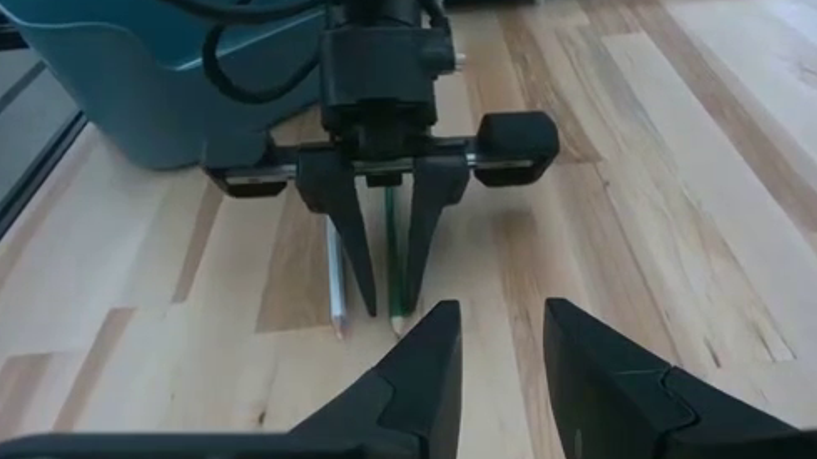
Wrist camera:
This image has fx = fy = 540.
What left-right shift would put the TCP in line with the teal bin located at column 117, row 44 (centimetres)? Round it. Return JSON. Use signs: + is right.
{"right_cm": -20}
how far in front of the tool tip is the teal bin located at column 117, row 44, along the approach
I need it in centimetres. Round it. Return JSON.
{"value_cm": 23}
